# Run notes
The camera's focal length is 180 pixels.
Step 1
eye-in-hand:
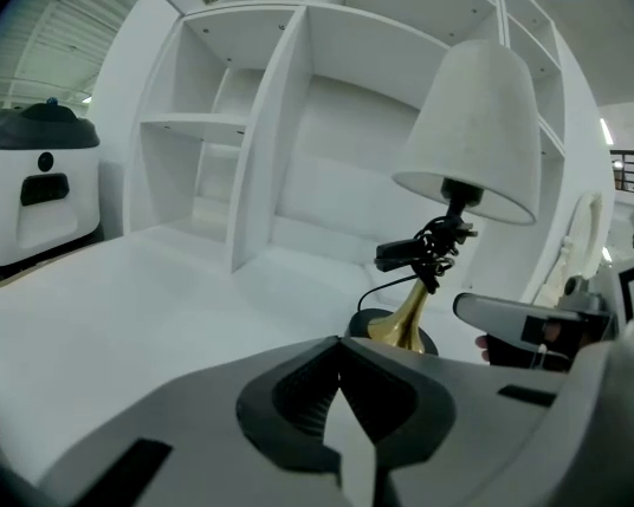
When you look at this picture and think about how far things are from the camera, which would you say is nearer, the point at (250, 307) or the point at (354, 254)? The point at (250, 307)
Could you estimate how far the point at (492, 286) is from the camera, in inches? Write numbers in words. Sixteen inches
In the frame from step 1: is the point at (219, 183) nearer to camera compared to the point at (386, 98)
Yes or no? No
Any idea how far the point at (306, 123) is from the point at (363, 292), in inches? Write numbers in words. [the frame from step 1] Nineteen inches
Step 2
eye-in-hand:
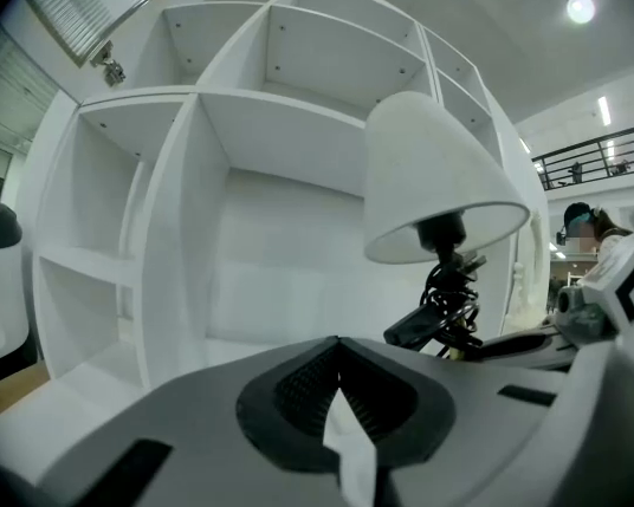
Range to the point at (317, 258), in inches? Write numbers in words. Eighteen inches
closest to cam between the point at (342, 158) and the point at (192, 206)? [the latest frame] The point at (192, 206)
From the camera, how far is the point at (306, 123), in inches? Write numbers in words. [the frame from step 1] Seventeen inches
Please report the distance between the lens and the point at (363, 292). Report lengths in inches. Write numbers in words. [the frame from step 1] Fifteen inches
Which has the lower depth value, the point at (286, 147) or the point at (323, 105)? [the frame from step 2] The point at (286, 147)
